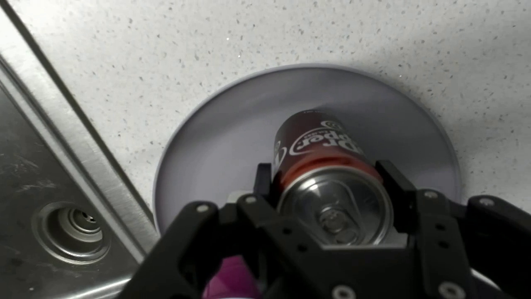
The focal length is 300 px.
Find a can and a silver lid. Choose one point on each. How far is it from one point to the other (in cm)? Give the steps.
Can: pixel (327, 181), depth ~ 13.6 cm
Silver lid: pixel (336, 199), depth ~ 13.7 cm
Gap across the image ~ 1.0 cm
Depth gap = 13.7 - 13.6 = 0.1 cm
Straight-line distance = sqrt(gap across the image**2 + depth gap**2) = sqrt(1.0**2 + 0.1**2) = 1.0 cm
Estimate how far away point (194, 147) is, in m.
0.252
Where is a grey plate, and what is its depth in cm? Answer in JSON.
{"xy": [222, 141], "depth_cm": 25.4}
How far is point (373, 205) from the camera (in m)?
0.139
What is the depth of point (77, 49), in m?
0.230
